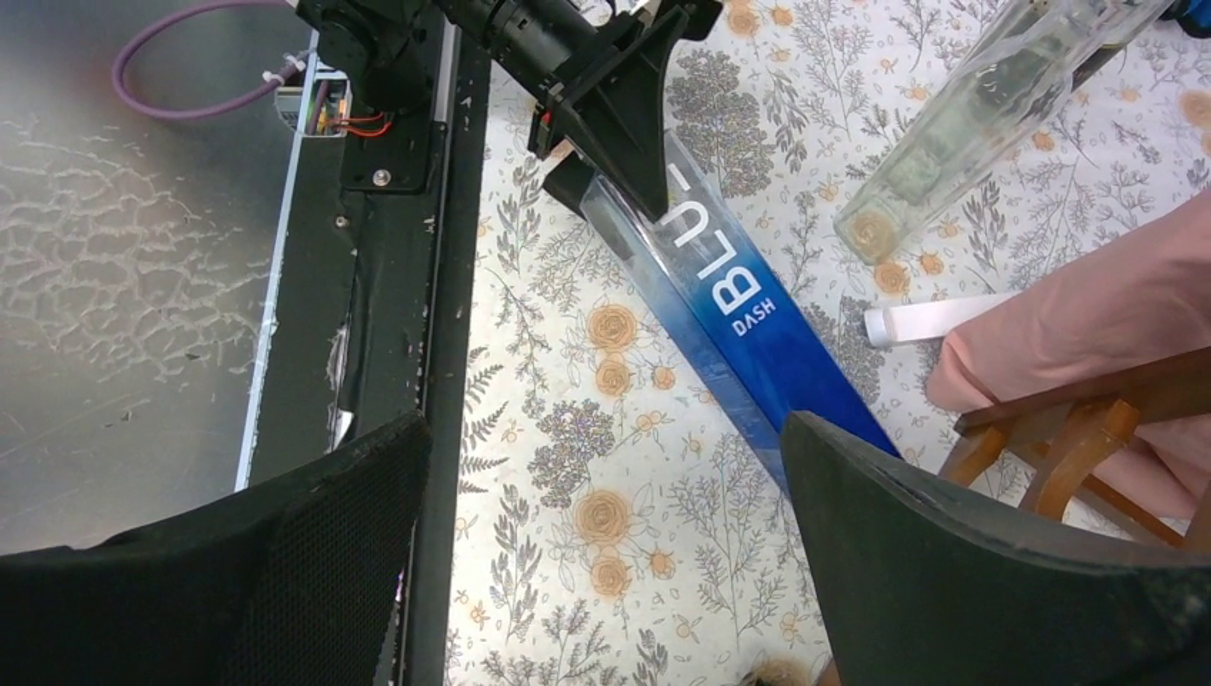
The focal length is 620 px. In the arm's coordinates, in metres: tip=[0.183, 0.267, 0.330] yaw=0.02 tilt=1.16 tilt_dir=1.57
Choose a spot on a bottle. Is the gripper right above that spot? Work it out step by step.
Bottle: at (1044, 46)
Where the gripper would land: (597, 499)
Offset right in the image ~ 0.248 m
Offset up in the image ~ 0.233 m
Image right, in the arm's axes = (cos(yaw), sin(yaw)) = (cos(0.02), sin(0.02)) = (1.000, 0.020)
Image up, in the arm's axes = (-sin(yaw), cos(yaw)) = (-0.020, 1.000)
Move = offset right * image right + offset up * image up = 0.248 * (1.000, 0.020) + 0.233 * (-0.020, 1.000) = (0.243, 0.238) m
Target = tip + move = (0.183, 0.267) + (0.243, 0.238) = (0.426, 0.505) m
Length of the move = sqrt(0.243**2 + 0.238**2) = 0.340 m
Lined up (within 0.02 m)? 0.340 >= 0.02, so no
